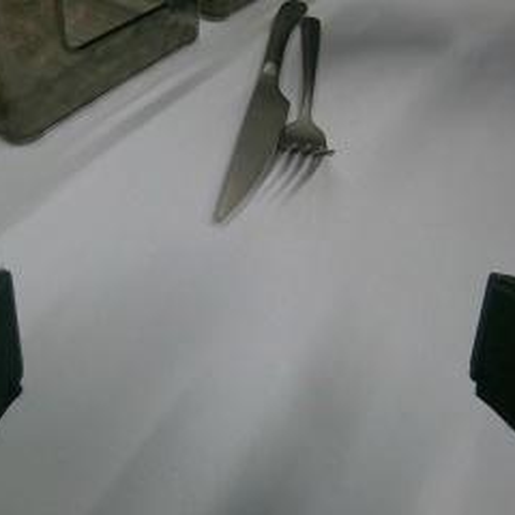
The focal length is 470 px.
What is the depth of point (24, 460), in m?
0.131
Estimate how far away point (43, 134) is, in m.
0.222
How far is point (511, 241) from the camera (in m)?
0.204
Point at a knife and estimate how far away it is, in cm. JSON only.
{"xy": [269, 106], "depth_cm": 25.1}
